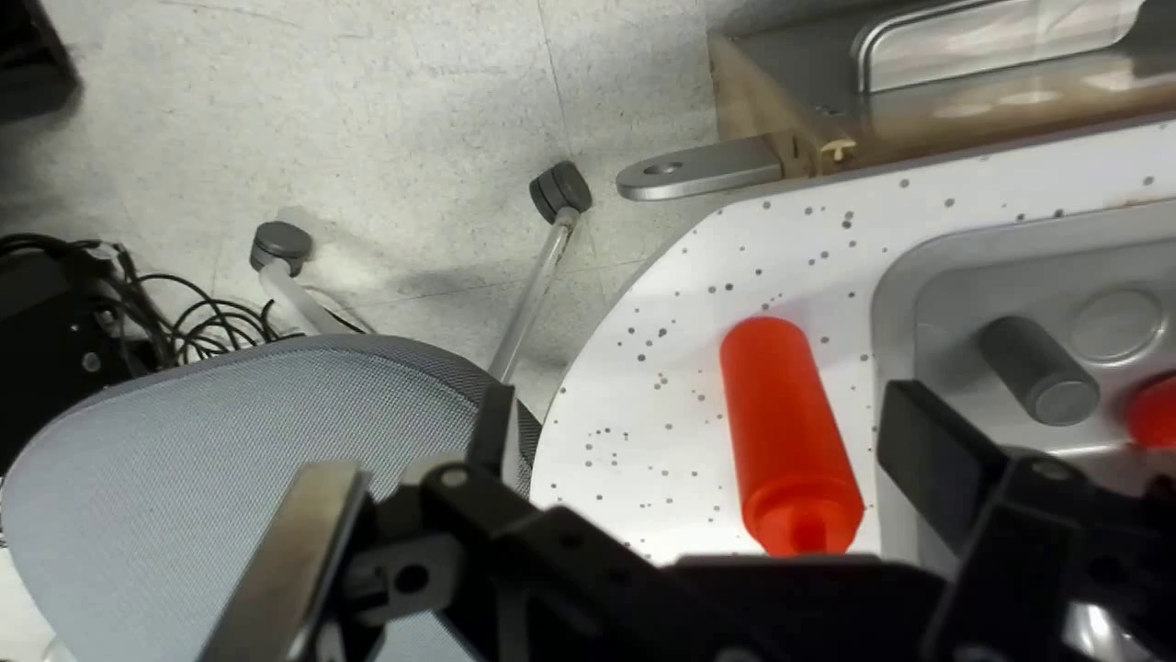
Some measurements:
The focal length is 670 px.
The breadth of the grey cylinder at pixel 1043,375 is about 0.03 m.
